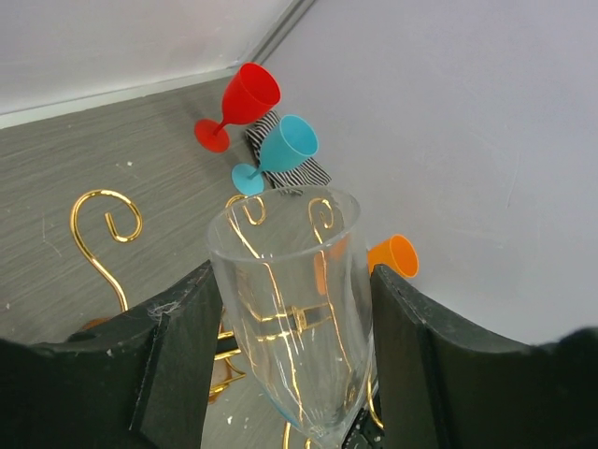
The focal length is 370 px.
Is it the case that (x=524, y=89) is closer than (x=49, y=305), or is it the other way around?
(x=49, y=305)

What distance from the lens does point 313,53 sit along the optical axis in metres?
0.812

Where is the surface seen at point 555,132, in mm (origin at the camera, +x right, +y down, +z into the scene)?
(457, -167, 646)

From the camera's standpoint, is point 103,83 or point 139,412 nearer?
point 139,412

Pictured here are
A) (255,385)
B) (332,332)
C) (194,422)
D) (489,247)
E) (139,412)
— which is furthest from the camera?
(489,247)

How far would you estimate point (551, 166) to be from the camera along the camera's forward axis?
67.3 centimetres

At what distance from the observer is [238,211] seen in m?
0.169

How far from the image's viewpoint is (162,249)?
1.851 ft

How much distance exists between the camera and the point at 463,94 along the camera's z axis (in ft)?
2.279

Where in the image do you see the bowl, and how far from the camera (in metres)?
(285, 280), 0.122 metres

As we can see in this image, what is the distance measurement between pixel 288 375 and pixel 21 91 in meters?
0.562

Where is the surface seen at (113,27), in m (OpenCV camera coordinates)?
(-0.255, -0.272, 0.497)

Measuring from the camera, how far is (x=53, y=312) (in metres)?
0.442

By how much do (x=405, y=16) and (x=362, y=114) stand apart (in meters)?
0.207

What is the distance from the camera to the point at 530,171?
69.5 centimetres

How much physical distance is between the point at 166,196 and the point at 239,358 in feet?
0.941

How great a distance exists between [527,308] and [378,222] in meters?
0.387

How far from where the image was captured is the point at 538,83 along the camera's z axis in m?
0.627
